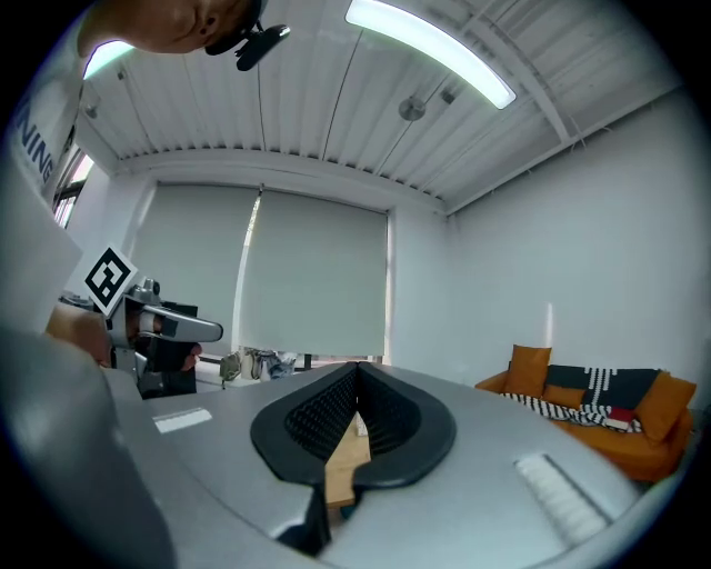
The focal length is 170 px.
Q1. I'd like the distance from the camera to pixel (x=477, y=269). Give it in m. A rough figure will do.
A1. It's about 1.9 meters away.

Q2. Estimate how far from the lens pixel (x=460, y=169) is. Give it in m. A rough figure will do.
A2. It's roughly 1.7 meters from the lens.

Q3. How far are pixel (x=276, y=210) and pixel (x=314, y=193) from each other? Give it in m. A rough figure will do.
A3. That's roughly 0.5 meters.

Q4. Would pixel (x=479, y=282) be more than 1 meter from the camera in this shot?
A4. yes

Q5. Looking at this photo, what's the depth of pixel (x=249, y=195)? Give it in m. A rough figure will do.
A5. Close to 1.8 meters.

